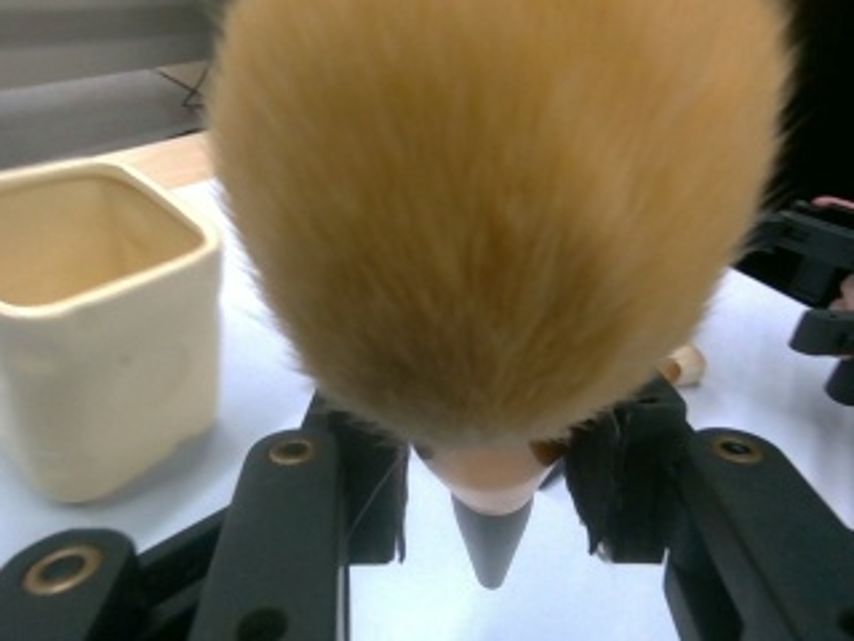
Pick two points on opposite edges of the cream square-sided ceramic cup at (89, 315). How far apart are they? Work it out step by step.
Physical size ≈ 12.8 cm
Edge pixels: (32, 168), (149, 466)
Apparent size = √((149 - 32)² + (466 - 168)²) = 320 px
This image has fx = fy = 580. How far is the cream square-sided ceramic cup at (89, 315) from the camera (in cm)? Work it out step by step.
Distance = focal length · physical size / apparent size = 580 · 12.8 / 320 = 23.2 cm
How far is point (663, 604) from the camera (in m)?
0.270
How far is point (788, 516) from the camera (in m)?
0.061
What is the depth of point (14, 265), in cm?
23.1
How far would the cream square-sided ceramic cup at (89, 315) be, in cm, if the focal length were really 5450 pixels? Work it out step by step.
Distance = focal length · physical size / apparent size = 5450 · 12.8 / 320 = 218.0 cm
